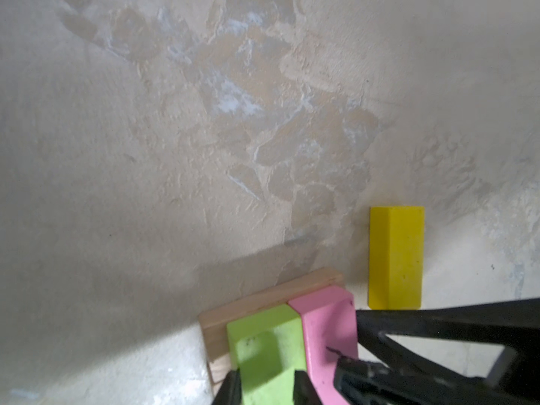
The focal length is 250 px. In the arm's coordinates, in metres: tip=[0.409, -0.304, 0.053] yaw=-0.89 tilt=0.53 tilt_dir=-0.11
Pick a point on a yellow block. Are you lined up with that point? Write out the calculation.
Yellow block: pixel (396, 222)
Where the gripper would land: (260, 353)
Error right in the image ≈ 0.091 m
Error up in the image ≈ 0.042 m
Image right, in the arm's axes = (cos(yaw), sin(yaw)) = (cos(-0.89), sin(-0.89)) = (0.629, -0.777)
Image up, in the arm's axes = (-sin(yaw), cos(yaw)) = (0.777, 0.629)
Move = error right × image right + error up × image up = 0.091 × (0.629, -0.777) + 0.042 × (0.777, 0.629) = (0.090, -0.044) m
New position = tip + move = (0.409, -0.304) + (0.090, -0.044) = (0.499, -0.348) m
Length of the move = √(0.090² + (-0.044)²) = 0.100 m
Lined up (within 0.02 m)? 0.100 ≥ 0.02, so no
